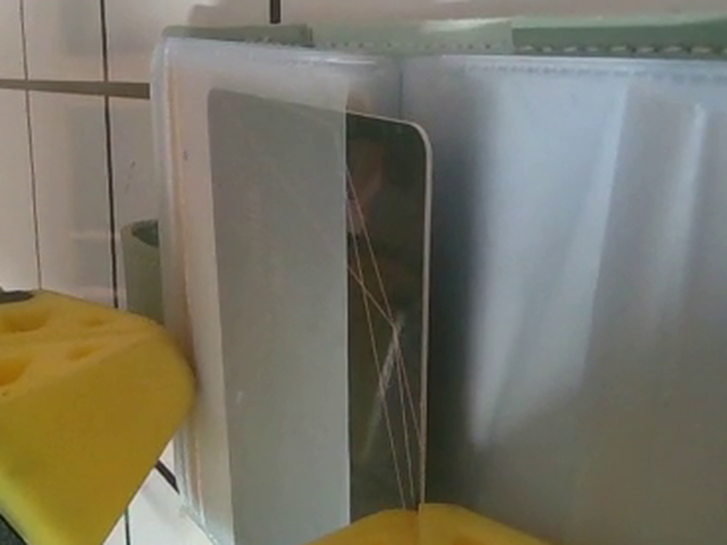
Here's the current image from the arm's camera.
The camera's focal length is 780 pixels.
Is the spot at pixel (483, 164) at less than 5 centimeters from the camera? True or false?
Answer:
False
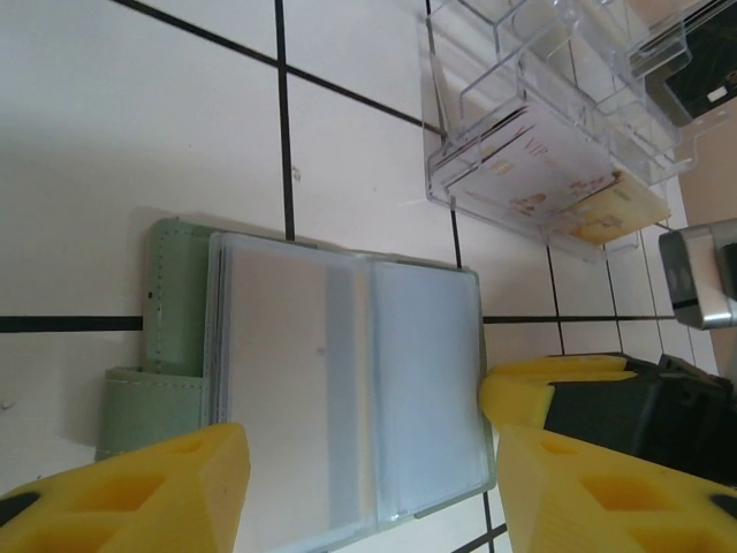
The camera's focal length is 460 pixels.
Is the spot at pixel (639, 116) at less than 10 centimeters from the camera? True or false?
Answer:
False
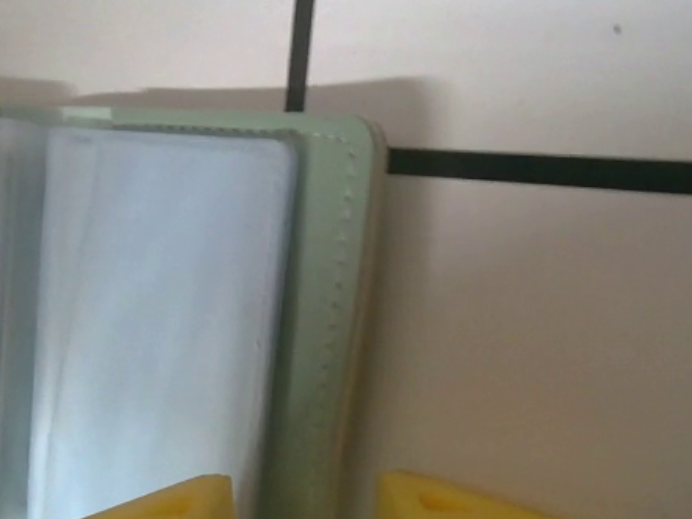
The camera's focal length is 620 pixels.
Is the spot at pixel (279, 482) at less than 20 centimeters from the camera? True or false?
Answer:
True
